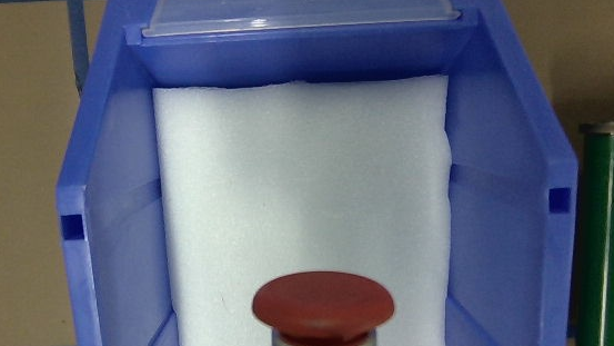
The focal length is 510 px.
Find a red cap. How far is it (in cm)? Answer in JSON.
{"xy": [325, 308], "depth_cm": 13.5}
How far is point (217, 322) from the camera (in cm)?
32.0
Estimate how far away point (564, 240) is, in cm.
20.2
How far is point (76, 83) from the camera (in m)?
0.326
